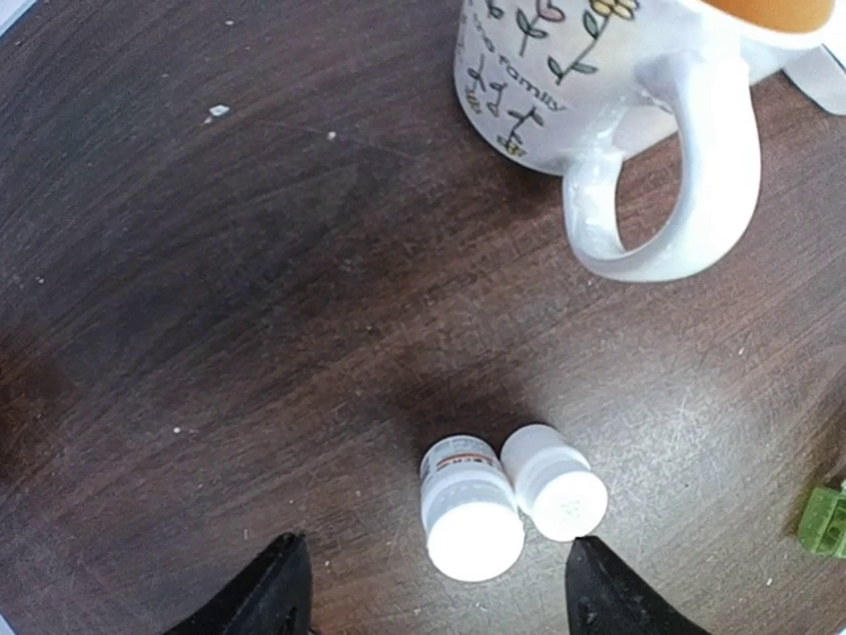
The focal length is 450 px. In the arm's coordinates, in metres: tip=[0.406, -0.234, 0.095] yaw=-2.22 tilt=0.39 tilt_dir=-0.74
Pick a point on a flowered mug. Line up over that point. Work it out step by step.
Flowered mug: at (571, 85)
Where the gripper would land: (435, 503)
Gap right in the image: about 0.032 m
Gap up in the image: about 0.113 m
Image right, in the arm's axes = (cos(yaw), sin(yaw)) = (cos(-2.22), sin(-2.22)) = (-0.605, -0.797)
Image up, in the arm's axes = (-sin(yaw), cos(yaw)) = (0.797, -0.605)
Move = gap right * image right + gap up * image up = 0.032 * (-0.605, -0.797) + 0.113 * (0.797, -0.605) = (0.071, -0.094) m
Goal = tip + move = (0.406, -0.234) + (0.071, -0.094) = (0.477, -0.328) m
Length of the move = sqrt(0.071^2 + (-0.094)^2) = 0.118 m
Lined up before the move (within 0.02 m)? 0.118 >= 0.02, so no
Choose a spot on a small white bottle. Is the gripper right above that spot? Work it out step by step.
Small white bottle: at (471, 516)
Where the gripper would land: (435, 503)
Gap right in the image: about 0.010 m
Gap up in the image: about -0.001 m
Image right, in the arm's axes = (cos(yaw), sin(yaw)) = (cos(-2.22), sin(-2.22)) = (-0.605, -0.797)
Image up, in the arm's axes = (-sin(yaw), cos(yaw)) = (0.797, -0.605)
Move = gap right * image right + gap up * image up = 0.010 * (-0.605, -0.797) + (-0.001) * (0.797, -0.605) = (-0.007, -0.007) m
Goal = tip + move = (0.406, -0.234) + (-0.007, -0.007) = (0.399, -0.241) m
Length of the move = sqrt((-0.007)^2 + (-0.007)^2) = 0.010 m
Lined up (within 0.02 m)? 0.010 < 0.02, so yes
